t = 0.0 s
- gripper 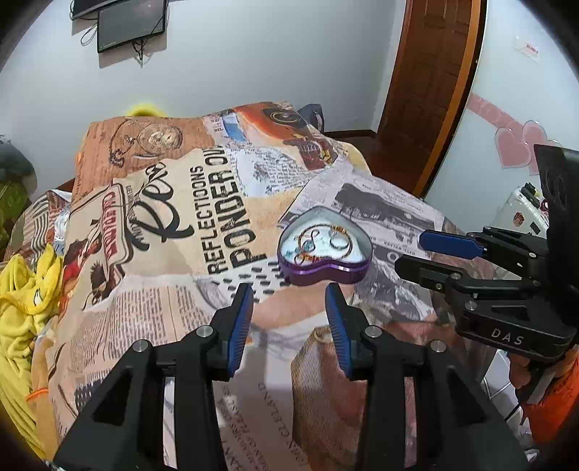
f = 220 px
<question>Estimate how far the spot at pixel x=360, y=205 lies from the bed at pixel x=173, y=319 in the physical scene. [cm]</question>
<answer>Close to 29.0 cm.</answer>
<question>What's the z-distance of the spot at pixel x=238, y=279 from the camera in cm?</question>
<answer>Approximately 23.2 cm.</answer>
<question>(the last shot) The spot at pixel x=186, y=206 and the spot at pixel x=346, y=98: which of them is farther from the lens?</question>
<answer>The spot at pixel x=346, y=98.</answer>
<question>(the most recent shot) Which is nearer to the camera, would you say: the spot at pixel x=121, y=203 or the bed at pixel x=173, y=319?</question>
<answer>The bed at pixel x=173, y=319, by the look of it.</answer>
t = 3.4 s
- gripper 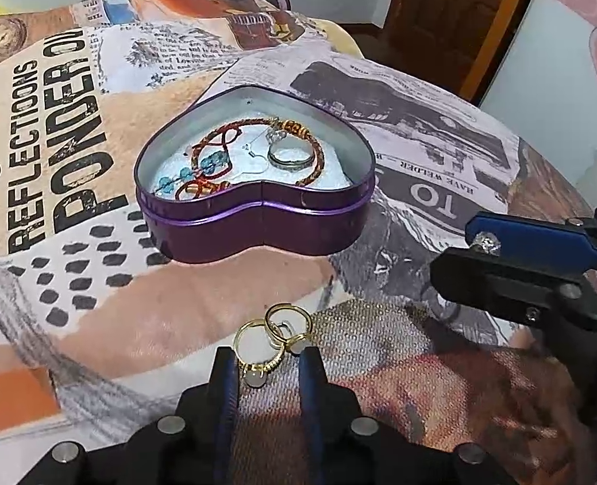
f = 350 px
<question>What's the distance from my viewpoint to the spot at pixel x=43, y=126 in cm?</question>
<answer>19.0 cm, roughly.</answer>
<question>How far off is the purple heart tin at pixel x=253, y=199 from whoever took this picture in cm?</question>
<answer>Close to 13.1 cm.</answer>
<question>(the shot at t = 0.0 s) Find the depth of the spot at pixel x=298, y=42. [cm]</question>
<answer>Estimated at 109.6 cm.</answer>
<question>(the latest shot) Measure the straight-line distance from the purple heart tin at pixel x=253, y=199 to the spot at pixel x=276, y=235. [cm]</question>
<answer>It comes to 2.1 cm.</answer>
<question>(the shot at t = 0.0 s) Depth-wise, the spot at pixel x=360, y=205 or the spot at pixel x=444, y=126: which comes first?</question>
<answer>The nearer one is the spot at pixel x=360, y=205.</answer>
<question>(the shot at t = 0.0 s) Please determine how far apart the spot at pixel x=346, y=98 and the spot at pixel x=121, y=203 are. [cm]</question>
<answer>Roughly 190.7 cm.</answer>
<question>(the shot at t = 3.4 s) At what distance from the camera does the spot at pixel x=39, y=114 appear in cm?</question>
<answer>Around 19.5 cm.</answer>
